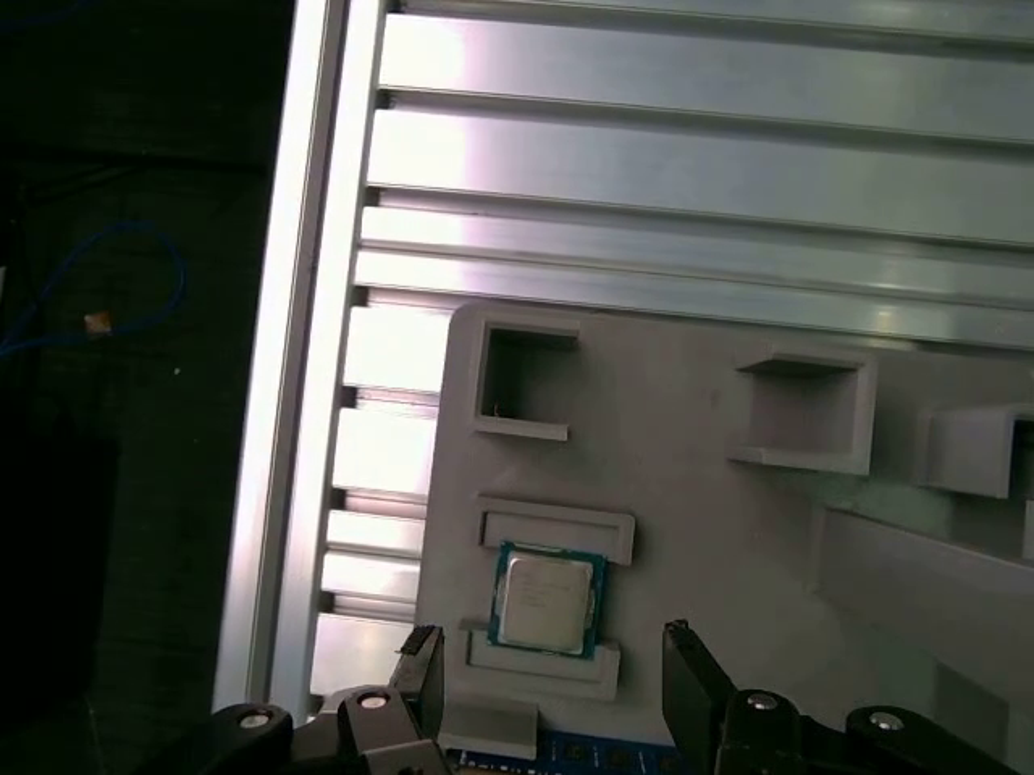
How wide is the small square cpu at (546, 601) where the fingers would close on it? [millimetres] about 37 mm
